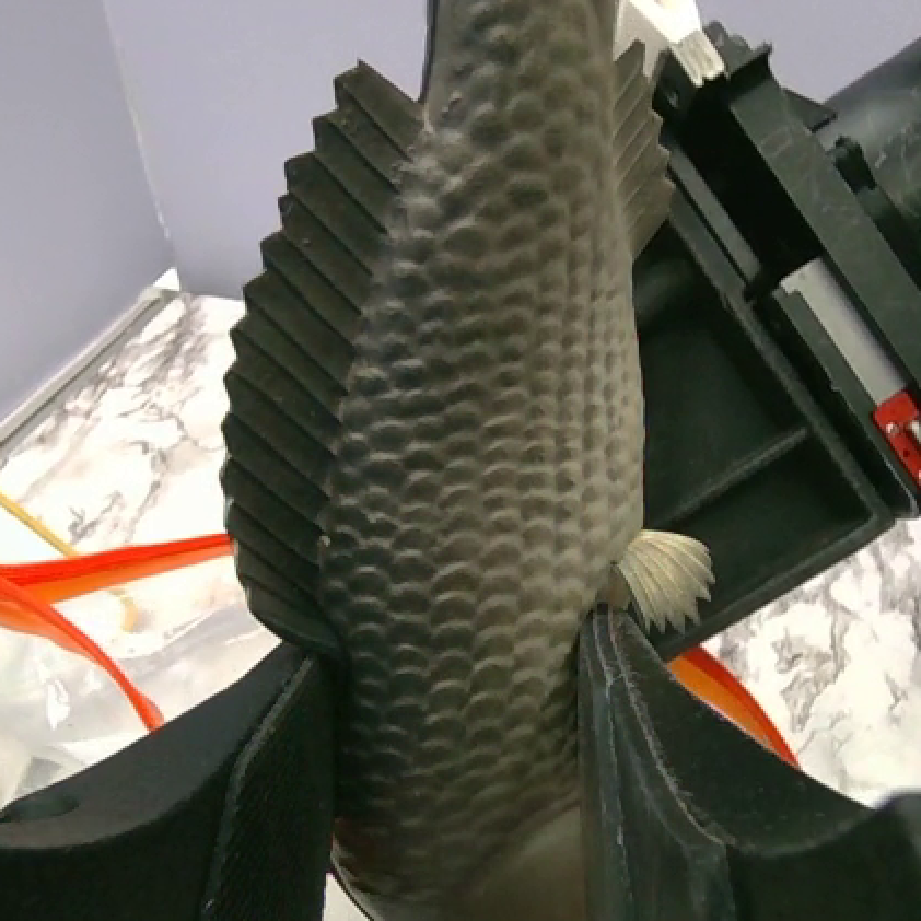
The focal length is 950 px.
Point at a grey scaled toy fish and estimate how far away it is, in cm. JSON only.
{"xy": [434, 383], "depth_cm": 10.9}
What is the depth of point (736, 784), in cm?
7.8
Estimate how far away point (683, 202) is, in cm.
17.6
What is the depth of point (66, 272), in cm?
79.4
